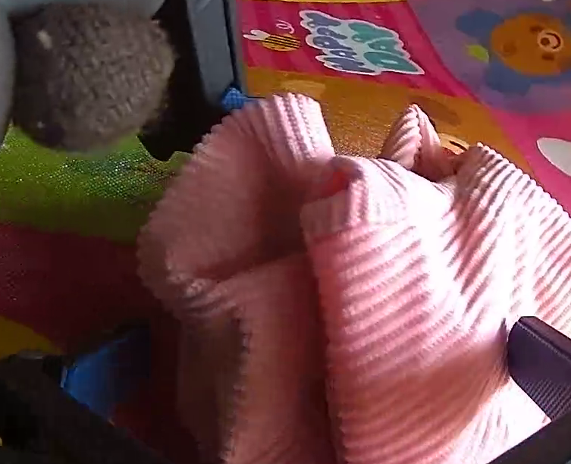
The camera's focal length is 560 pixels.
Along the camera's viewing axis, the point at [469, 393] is 11.3 centimetres out.
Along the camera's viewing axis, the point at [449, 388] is 11.1 centimetres out.
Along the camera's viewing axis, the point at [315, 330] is 13.1 centimetres out.
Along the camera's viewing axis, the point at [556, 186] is 33.7 centimetres out.
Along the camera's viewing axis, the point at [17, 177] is 19.7 centimetres out.
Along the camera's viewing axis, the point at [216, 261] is 14.0 centimetres out.
